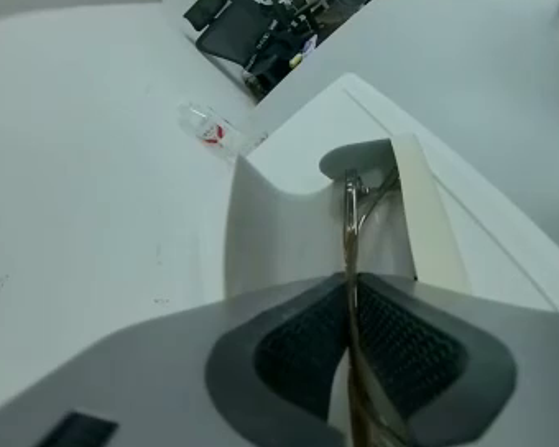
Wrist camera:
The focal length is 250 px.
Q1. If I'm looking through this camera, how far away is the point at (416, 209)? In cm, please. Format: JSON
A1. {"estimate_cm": 10.3}

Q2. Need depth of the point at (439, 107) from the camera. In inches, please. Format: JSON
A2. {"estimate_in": 11.5}

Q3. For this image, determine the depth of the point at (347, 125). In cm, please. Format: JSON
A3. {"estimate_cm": 17.3}

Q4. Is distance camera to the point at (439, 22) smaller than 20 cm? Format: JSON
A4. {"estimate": false}

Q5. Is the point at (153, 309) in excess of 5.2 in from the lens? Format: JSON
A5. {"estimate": true}

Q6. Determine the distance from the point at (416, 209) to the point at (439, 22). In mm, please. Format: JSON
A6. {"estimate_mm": 537}

